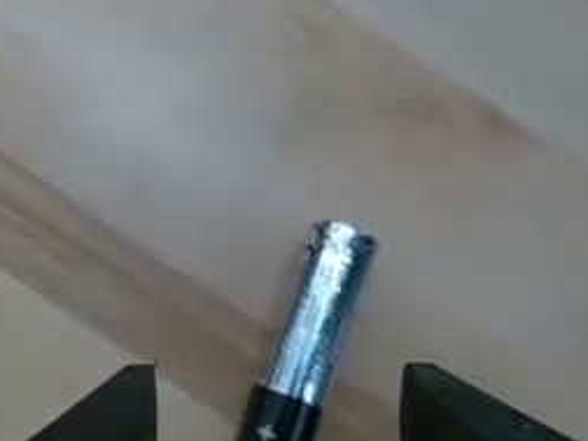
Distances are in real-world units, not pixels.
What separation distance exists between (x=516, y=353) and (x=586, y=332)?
0.02 m

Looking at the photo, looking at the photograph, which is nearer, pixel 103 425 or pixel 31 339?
pixel 103 425

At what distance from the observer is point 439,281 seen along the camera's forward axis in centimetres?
16.2

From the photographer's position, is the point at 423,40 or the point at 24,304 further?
the point at 423,40

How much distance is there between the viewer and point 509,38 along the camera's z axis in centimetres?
17.7

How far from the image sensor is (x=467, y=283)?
0.16 meters

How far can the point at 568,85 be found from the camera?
0.582ft

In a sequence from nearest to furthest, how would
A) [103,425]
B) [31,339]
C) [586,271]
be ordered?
1. [103,425]
2. [31,339]
3. [586,271]

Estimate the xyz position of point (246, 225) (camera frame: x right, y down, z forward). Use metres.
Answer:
(-0.010, 0.001, 0.157)

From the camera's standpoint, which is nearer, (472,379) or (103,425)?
(103,425)

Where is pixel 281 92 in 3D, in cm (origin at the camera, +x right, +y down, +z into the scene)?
(-0.3, -2.7, 16.5)

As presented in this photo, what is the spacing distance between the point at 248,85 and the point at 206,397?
0.07 metres

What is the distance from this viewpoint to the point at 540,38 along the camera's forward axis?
7.04 inches

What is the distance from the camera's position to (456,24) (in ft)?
0.58

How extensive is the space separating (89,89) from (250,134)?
35mm

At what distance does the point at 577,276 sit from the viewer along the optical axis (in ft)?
0.55

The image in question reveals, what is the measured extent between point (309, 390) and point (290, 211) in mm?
37

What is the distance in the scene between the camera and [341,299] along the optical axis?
153 mm

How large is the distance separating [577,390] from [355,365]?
47 millimetres

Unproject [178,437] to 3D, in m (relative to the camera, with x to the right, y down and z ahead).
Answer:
(-0.023, 0.043, 0.146)

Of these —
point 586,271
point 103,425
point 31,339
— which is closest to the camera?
point 103,425

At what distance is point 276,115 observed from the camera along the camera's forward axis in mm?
164

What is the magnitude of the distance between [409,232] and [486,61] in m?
0.04
